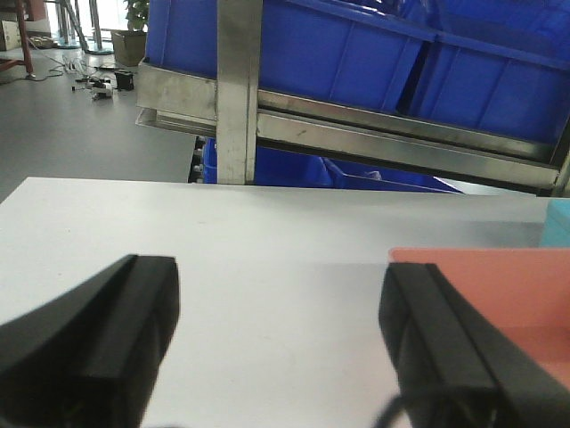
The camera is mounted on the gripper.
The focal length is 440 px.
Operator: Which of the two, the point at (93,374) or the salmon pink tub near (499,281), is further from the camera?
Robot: The salmon pink tub near (499,281).
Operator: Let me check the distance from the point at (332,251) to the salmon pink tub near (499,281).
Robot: Roughly 19.9 centimeters.
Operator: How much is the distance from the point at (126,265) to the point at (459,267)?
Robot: Roughly 38.2 centimeters.
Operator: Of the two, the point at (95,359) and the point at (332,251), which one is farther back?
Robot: The point at (332,251).
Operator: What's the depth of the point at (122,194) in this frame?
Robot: Roughly 64.9 centimeters.
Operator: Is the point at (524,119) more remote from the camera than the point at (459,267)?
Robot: Yes.
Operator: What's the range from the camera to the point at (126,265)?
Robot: Roughly 10.7 centimeters.
